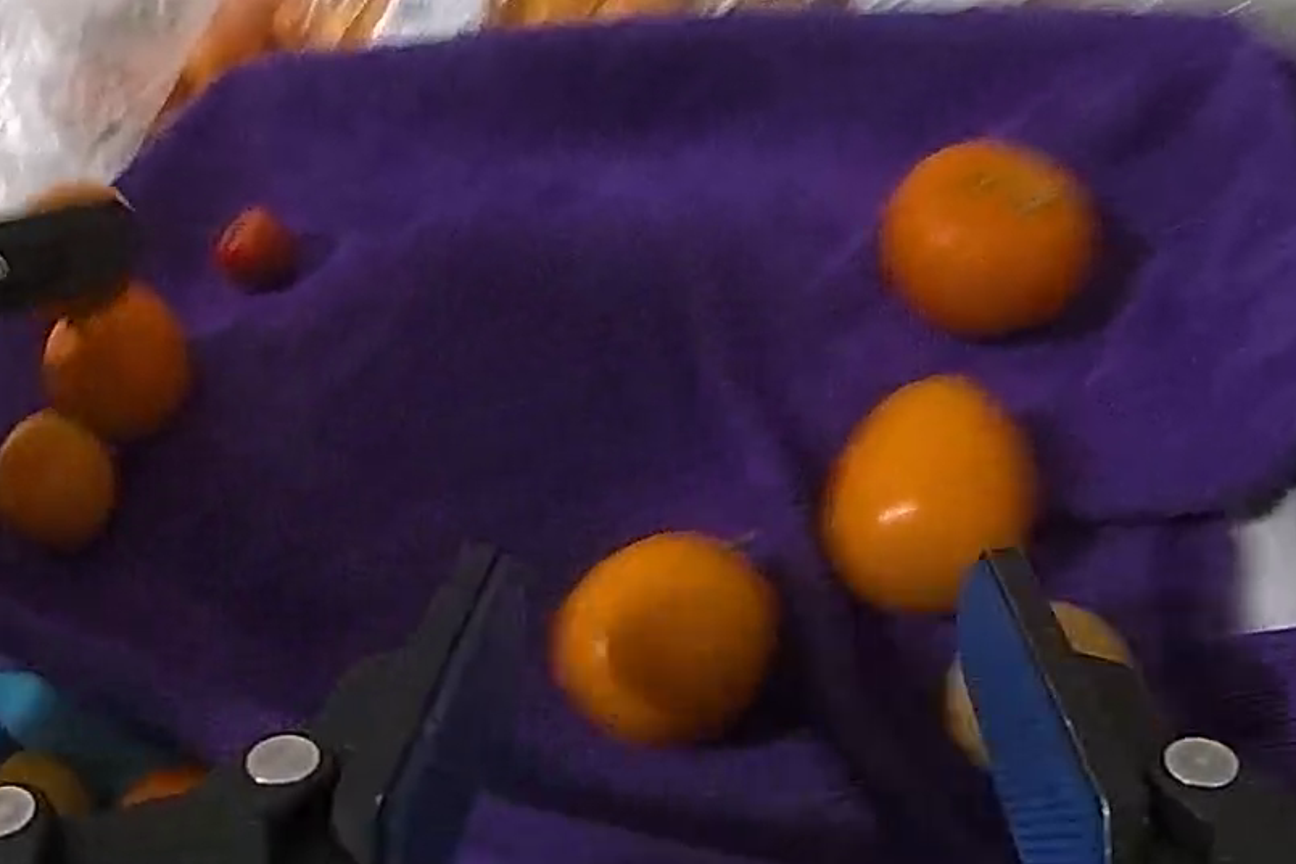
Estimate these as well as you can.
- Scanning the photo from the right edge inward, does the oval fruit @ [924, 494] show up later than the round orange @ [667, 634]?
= no
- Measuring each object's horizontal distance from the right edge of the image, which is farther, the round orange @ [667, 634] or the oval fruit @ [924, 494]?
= the round orange
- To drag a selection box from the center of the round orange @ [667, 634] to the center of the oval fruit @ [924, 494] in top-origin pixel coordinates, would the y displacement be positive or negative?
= negative
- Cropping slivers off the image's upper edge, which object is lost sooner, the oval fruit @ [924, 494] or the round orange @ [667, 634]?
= the oval fruit
